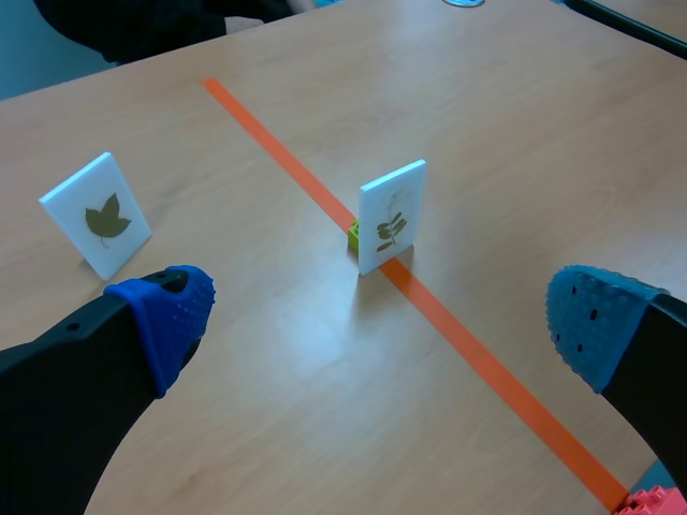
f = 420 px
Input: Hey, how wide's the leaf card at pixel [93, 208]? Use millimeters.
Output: 61 mm
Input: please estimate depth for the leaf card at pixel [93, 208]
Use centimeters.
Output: 32.5 cm
